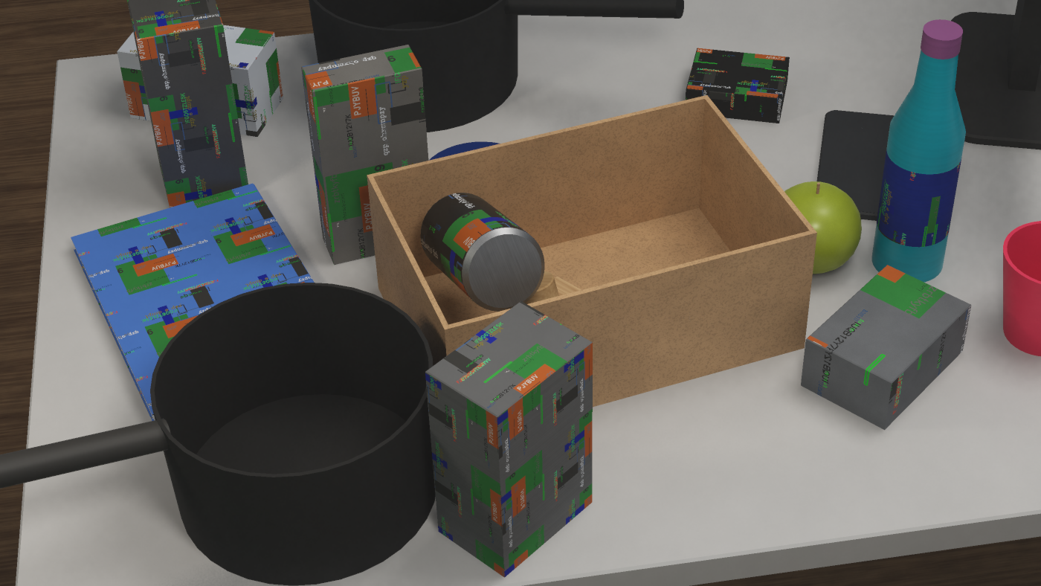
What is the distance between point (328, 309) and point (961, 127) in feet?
1.708

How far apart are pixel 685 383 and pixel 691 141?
0.761ft

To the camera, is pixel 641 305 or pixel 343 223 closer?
pixel 641 305

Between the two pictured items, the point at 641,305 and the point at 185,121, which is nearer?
the point at 641,305

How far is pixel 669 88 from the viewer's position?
1704mm

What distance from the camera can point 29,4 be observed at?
3406mm

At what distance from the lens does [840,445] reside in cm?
133.5

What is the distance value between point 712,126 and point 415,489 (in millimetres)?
433

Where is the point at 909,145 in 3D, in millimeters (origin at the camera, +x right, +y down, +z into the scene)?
(308, -117, 1390)

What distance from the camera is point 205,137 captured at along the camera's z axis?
153.7 cm

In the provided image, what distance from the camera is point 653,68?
5.678 feet

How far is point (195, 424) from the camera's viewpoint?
4.360 feet

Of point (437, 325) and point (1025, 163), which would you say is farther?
point (1025, 163)

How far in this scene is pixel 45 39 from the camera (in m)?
3.307

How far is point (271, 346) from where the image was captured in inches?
53.06

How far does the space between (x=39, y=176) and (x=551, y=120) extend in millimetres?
1561

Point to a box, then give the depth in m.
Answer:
(361,137), 1.439 m

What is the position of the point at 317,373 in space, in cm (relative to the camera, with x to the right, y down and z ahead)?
(-15.9, 6.3, 137.2)
